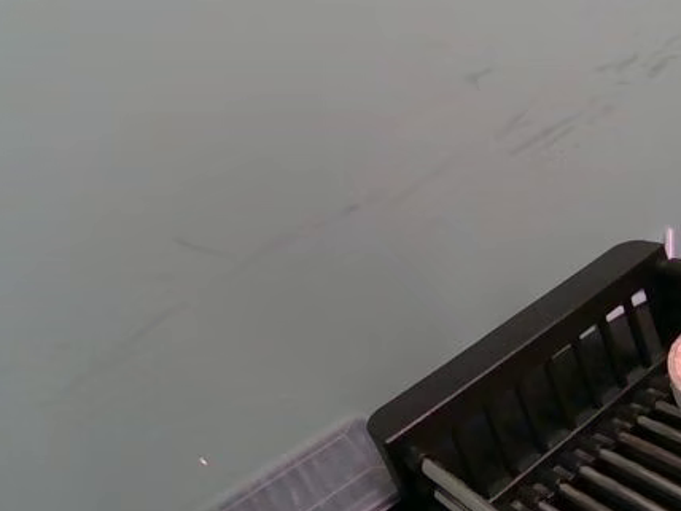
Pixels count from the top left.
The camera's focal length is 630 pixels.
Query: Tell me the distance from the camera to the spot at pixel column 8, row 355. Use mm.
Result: 394
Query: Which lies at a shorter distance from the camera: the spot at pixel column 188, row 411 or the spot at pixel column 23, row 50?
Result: spot at pixel column 23, row 50
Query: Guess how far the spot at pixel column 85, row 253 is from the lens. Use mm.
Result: 379
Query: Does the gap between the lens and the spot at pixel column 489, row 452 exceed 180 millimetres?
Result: yep
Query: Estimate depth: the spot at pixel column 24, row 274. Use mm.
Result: 377
